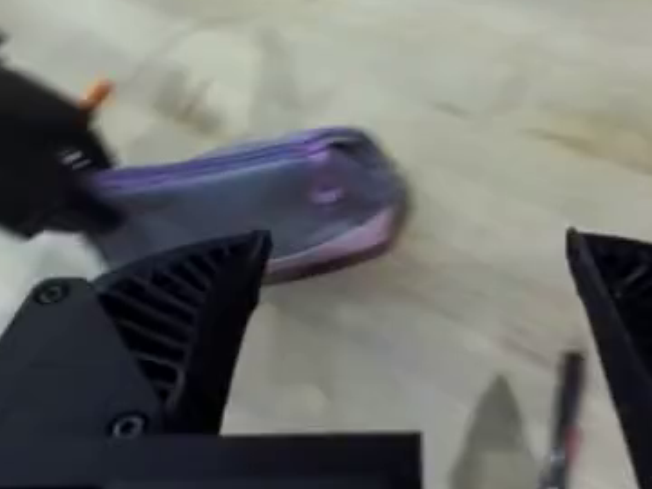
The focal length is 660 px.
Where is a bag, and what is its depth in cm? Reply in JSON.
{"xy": [306, 185], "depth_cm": 39.8}
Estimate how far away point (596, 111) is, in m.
0.44
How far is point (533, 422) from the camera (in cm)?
37.3
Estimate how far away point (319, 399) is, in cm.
41.5
